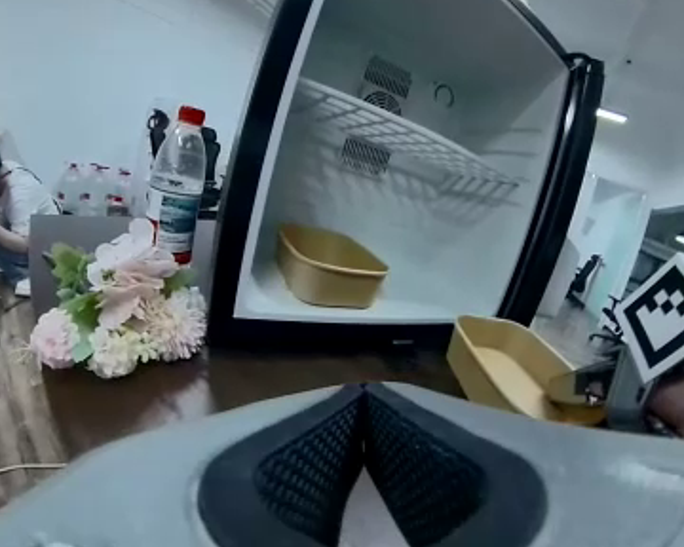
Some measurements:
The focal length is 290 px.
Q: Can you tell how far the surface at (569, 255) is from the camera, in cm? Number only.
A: 37.9
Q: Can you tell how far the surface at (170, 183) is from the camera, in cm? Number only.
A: 29.8
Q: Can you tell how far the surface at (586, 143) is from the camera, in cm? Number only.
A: 31.3
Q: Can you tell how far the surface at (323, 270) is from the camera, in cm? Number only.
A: 27.9
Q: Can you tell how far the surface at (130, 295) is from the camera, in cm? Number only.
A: 20.0
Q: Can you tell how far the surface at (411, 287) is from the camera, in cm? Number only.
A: 44.1
